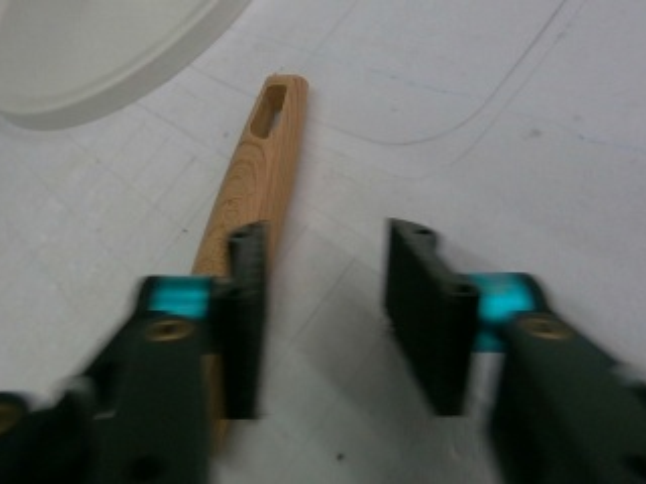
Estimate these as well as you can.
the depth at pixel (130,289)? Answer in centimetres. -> Somewhere near 14.7 cm.
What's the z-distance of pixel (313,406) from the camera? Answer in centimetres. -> 11.2 cm from the camera.
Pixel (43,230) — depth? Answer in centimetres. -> About 17.6 cm from the camera.
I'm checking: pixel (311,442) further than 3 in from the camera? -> yes
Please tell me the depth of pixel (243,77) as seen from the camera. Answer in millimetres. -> 171 mm, roughly.
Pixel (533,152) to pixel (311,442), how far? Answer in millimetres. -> It comes to 94 mm.
